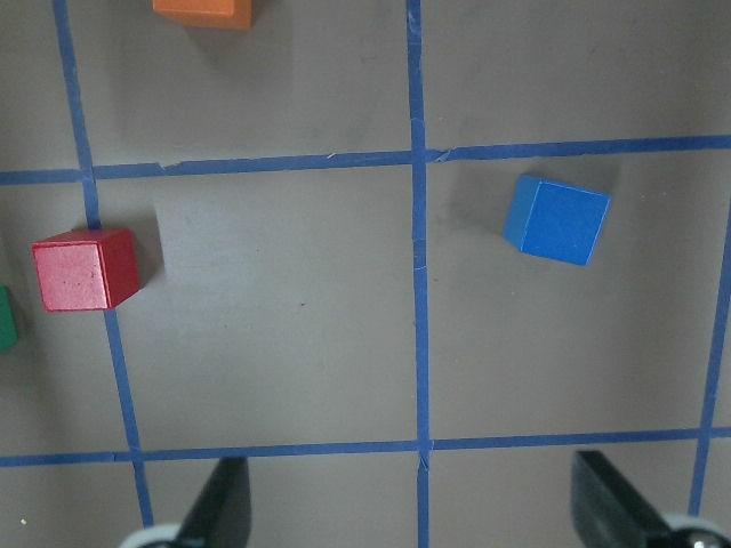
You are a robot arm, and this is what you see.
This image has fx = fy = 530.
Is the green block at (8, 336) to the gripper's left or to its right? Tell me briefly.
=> Relative to the gripper, the green block at (8, 336) is on the left.
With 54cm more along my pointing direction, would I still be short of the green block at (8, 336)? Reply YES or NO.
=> NO.
